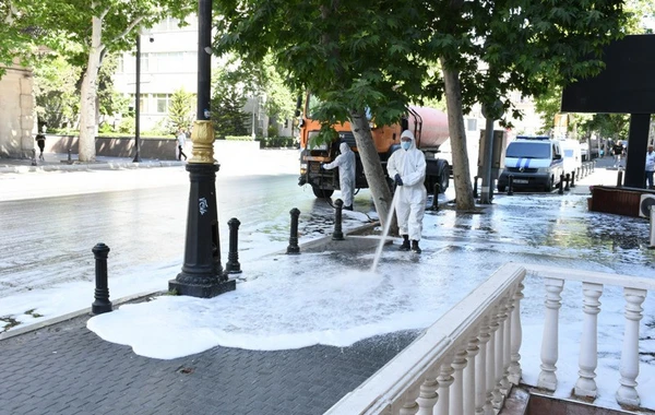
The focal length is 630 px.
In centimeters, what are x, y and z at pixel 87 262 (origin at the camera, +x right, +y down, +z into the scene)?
(-348, 80, 909)

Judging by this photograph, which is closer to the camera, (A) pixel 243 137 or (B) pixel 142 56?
(A) pixel 243 137

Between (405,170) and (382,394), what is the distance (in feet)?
28.2

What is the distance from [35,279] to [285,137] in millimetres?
53247

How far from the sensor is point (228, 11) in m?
10.9

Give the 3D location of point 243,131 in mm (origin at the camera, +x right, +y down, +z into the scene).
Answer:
(-7876, -7156, 59031)

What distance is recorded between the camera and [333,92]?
9516 mm

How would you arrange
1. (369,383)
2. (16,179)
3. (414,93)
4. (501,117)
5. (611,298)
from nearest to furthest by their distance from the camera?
(369,383), (611,298), (414,93), (501,117), (16,179)

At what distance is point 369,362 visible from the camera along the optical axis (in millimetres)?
5160

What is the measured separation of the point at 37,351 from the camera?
5238 millimetres

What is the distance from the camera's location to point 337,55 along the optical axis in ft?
33.6

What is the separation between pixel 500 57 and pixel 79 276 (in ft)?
26.7

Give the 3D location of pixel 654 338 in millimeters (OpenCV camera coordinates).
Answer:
(3016, 1203, 5773)

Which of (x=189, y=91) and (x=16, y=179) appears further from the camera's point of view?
(x=189, y=91)

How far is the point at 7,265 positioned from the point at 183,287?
327 centimetres

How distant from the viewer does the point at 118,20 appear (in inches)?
1152

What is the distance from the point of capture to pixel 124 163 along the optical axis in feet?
103

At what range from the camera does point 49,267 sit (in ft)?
28.6

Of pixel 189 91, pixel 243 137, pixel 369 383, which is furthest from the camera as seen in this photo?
pixel 189 91

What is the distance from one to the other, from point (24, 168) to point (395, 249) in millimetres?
20500

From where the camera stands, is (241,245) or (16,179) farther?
(16,179)

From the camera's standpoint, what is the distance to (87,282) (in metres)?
7.94

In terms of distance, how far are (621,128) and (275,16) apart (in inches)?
2345
